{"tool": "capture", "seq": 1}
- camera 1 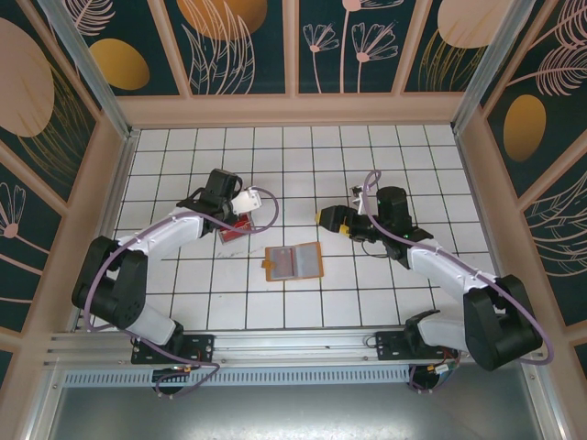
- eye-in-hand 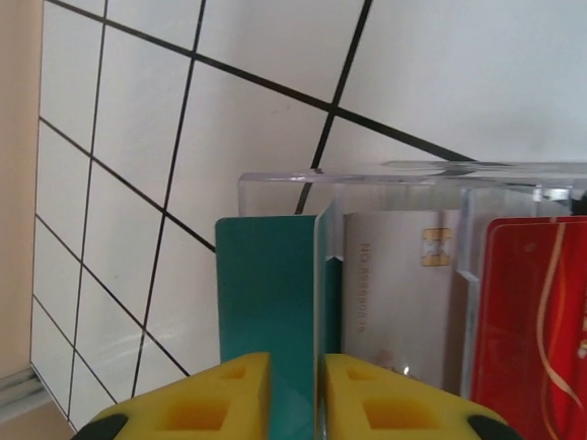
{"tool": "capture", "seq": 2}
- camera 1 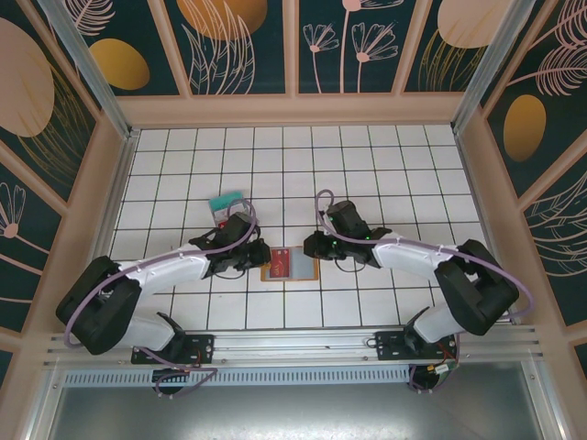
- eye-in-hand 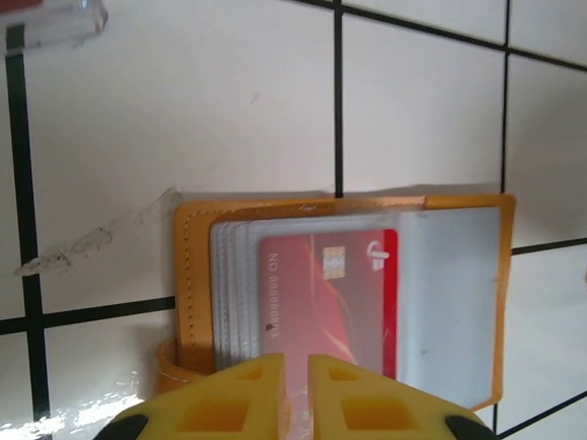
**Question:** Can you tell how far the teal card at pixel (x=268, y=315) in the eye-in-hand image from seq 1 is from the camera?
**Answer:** About 12.0 centimeters

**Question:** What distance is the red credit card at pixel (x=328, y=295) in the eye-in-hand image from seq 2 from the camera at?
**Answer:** About 13.6 centimeters

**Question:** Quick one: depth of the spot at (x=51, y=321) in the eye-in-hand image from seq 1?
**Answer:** About 41.5 centimeters

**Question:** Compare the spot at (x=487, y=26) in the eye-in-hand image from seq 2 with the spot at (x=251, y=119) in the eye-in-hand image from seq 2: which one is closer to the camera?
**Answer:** The spot at (x=251, y=119) in the eye-in-hand image from seq 2

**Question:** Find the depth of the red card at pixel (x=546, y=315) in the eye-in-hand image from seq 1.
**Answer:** About 10.0 centimeters

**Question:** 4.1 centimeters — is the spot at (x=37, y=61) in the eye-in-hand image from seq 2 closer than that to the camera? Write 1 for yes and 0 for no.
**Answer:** 0

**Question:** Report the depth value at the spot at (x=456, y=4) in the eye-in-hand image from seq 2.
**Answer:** About 17.5 centimeters

